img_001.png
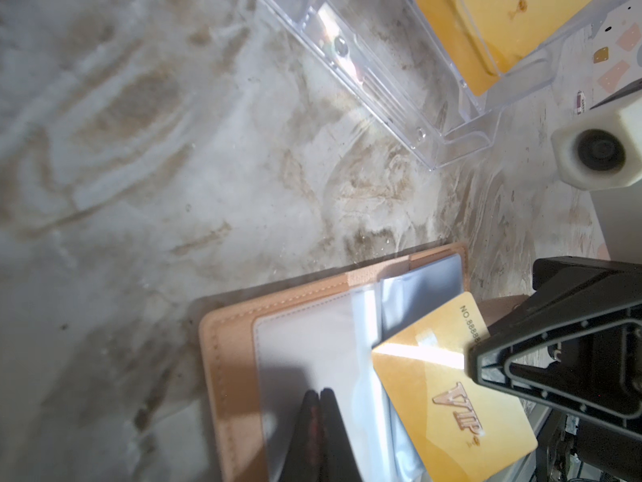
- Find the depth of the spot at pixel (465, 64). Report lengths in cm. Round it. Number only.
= 13
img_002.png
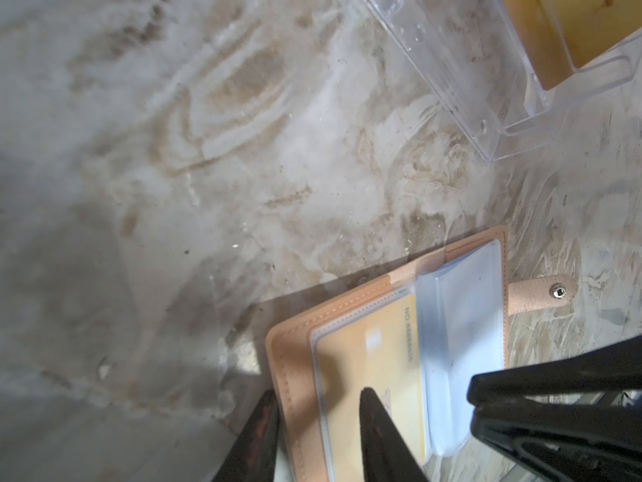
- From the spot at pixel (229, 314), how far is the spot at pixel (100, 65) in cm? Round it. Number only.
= 7
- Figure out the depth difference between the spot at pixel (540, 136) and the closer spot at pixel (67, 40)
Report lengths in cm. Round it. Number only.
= 13
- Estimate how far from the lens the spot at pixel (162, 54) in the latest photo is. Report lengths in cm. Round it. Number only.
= 7
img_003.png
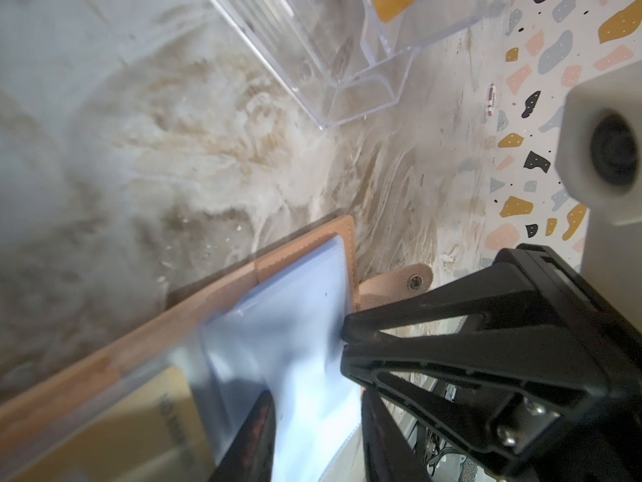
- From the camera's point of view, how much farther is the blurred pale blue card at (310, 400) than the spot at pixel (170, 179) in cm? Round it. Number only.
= 5
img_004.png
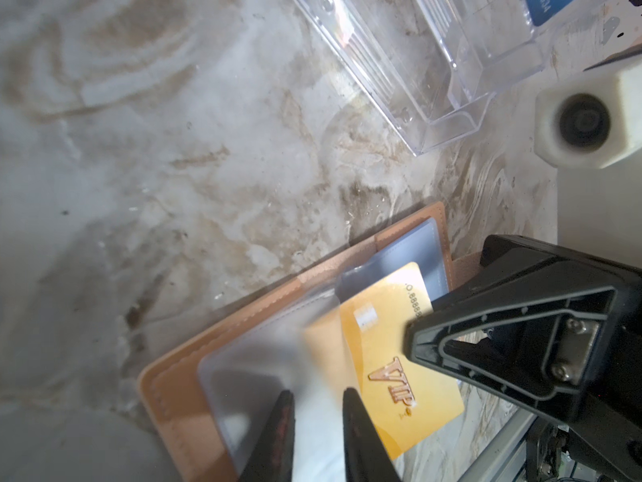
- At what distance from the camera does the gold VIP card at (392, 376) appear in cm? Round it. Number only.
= 12
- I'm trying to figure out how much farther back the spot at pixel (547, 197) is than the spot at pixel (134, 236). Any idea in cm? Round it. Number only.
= 22
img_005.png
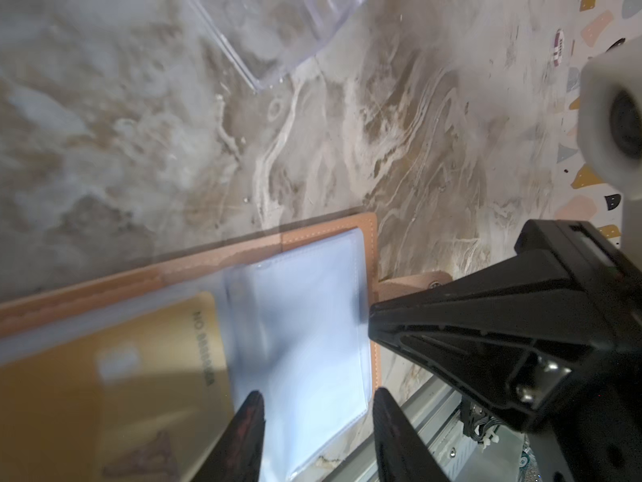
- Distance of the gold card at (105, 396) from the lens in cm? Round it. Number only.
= 7
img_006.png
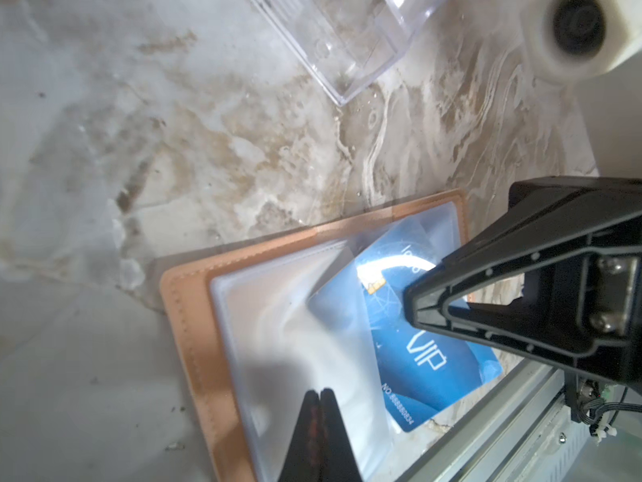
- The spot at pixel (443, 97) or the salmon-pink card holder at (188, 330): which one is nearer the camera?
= salmon-pink card holder at (188, 330)
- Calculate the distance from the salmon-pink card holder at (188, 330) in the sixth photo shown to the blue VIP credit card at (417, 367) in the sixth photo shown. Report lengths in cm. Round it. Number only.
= 10
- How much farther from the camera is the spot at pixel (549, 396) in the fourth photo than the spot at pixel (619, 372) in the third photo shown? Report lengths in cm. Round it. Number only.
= 3
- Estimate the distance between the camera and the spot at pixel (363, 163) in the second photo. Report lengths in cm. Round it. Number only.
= 11
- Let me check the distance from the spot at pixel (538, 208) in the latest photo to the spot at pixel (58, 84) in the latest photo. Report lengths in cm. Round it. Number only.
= 17
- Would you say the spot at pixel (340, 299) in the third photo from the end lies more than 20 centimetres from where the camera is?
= No.
